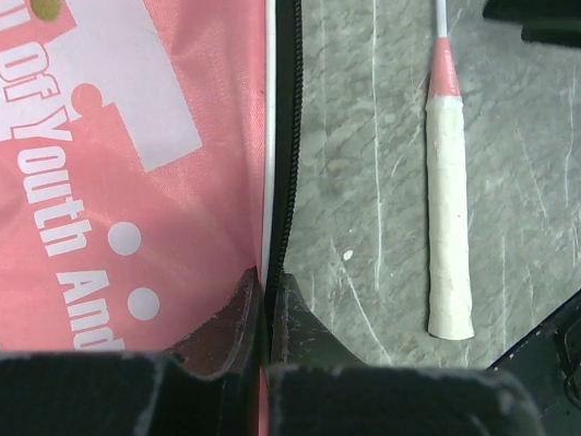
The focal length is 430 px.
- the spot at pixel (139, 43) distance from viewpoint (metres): 0.182
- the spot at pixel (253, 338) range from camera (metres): 0.089
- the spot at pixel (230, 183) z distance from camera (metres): 0.161
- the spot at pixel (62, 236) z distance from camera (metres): 0.182
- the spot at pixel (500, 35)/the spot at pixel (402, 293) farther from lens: spot at pixel (500, 35)
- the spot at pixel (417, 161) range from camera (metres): 0.301
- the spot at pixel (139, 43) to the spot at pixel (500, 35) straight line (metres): 0.299
